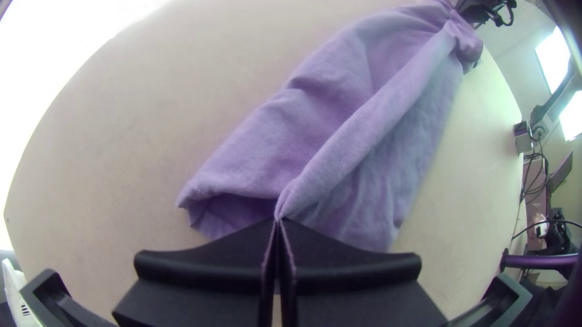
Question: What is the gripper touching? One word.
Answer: Cloth

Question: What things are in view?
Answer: A purple cloth on a pale table, dark gripper jaws, and some cables and equipment in the background.

Question: What's the spatial distance between the point at 396,197 and the t-shirt at 339,139, in cm? Round it.
Answer: 8 cm.

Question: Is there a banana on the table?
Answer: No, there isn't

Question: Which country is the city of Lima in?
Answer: Peru

Question: What distance separates the point at 418,46 from the camera, in cm? Round it.
Answer: 20 cm.

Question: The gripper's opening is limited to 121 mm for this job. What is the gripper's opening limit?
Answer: 121 mm

